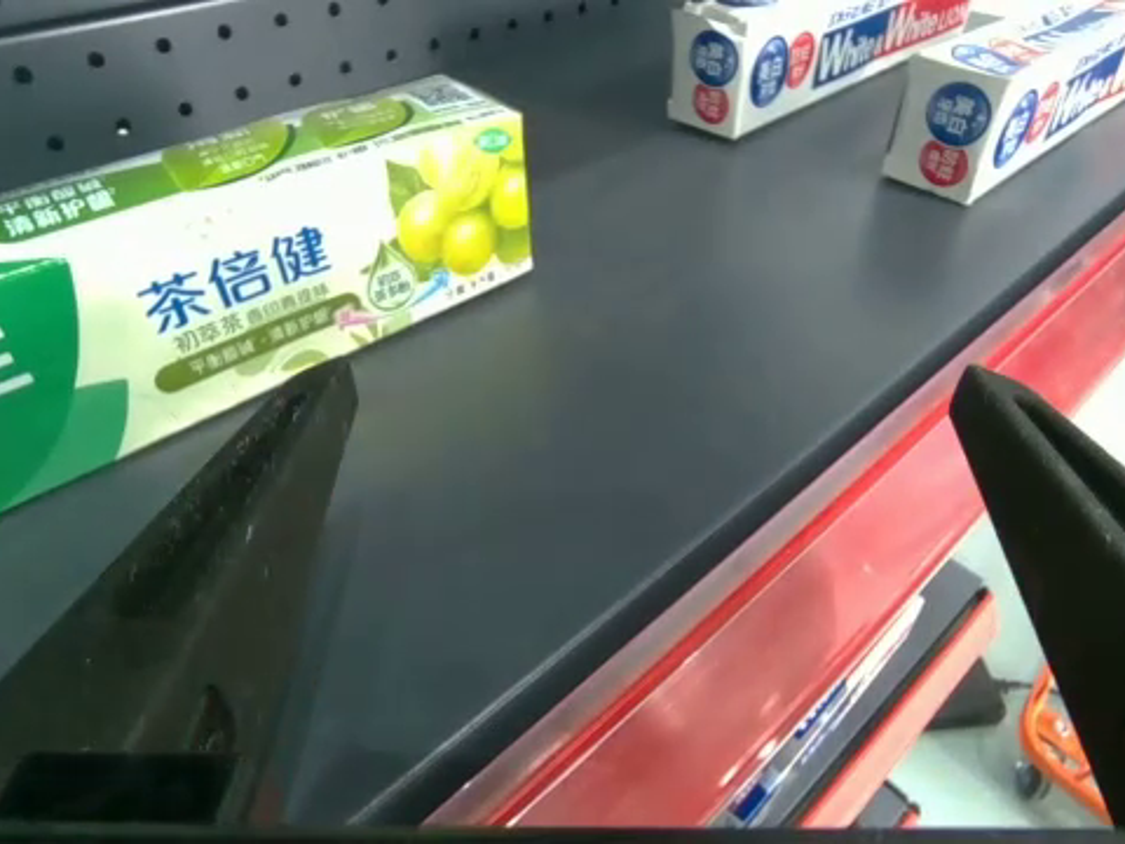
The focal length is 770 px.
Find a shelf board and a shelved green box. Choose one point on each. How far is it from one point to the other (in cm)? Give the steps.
Shelf board: at (619, 423), depth ≈ 19.7 cm
Shelved green box: at (172, 329), depth ≈ 19.2 cm
Offset across the image ≈ 11.5 cm
Depth offset = 19.7 − 19.2 = 0.5 cm
Total distance = √(offset across the image² + depth offset²) = √(11.5² + 0.5²) = 11.5 cm
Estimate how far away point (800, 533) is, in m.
0.167
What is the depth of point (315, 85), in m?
0.371
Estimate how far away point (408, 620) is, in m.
0.155
